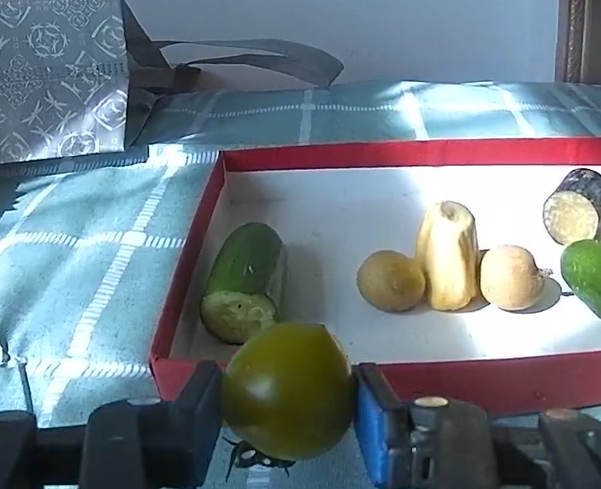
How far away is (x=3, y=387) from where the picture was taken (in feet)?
0.774

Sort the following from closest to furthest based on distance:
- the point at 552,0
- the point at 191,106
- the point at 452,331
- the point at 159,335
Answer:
the point at 159,335 → the point at 452,331 → the point at 191,106 → the point at 552,0

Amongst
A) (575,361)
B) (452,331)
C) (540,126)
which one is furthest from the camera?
(540,126)

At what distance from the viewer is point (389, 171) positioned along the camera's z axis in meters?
0.362

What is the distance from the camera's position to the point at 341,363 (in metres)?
0.136

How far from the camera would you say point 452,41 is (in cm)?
68.2

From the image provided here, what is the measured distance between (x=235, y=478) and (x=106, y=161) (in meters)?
0.301

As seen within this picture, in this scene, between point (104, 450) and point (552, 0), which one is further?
point (552, 0)

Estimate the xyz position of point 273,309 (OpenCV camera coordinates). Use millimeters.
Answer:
(-11, 26, 240)

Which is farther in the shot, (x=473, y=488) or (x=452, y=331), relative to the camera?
(x=452, y=331)

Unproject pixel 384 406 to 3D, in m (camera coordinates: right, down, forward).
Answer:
(0.016, 0.030, 0.108)

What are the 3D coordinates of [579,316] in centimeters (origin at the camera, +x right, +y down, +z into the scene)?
(12.8, 3.4, 25.6)

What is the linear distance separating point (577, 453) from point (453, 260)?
175 millimetres

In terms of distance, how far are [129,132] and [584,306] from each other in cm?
33.2

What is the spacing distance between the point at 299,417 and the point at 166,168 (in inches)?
12.46

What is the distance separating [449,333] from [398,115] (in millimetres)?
271

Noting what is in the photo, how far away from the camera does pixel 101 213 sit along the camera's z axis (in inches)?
14.59

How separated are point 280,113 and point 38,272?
260 millimetres

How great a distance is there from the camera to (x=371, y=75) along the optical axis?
0.708m

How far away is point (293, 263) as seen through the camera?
304mm

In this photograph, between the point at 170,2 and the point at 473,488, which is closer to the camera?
the point at 473,488

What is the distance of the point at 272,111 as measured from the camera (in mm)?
508

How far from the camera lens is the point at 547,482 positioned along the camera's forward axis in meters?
0.082
